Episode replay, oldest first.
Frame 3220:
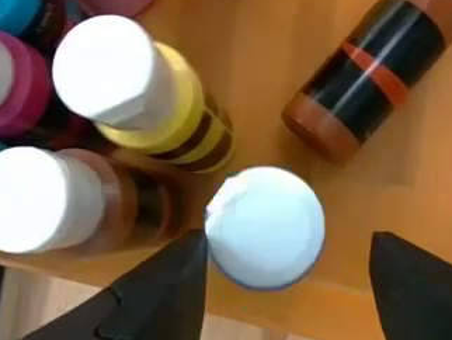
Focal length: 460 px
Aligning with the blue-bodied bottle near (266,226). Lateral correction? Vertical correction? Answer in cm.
left: 1, then up: 1
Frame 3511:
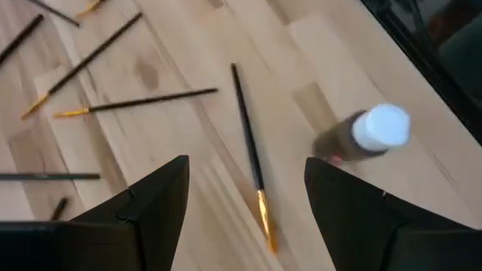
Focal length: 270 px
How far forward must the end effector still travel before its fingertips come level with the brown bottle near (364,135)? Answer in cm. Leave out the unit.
6
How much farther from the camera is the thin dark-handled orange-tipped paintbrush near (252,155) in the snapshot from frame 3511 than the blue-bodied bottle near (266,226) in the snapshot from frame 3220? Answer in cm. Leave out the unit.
15
